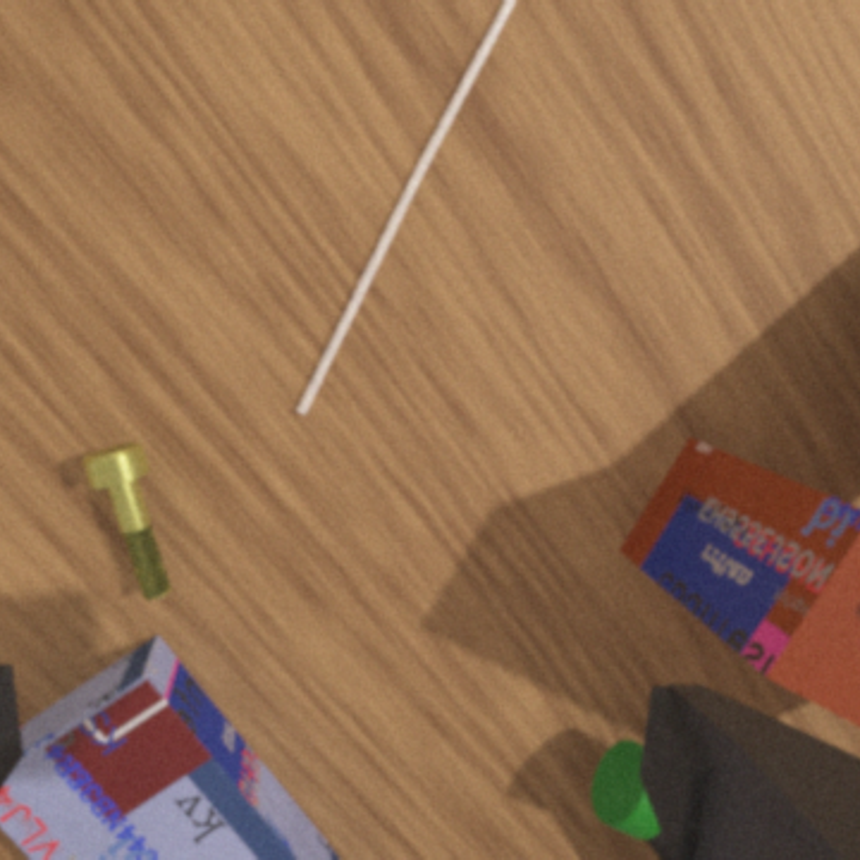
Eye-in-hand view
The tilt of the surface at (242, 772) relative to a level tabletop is 89 degrees.
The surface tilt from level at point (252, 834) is 1 degree.
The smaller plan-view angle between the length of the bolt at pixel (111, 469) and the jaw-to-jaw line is 75 degrees.
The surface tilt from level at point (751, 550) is 90 degrees.
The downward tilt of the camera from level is 76 degrees.
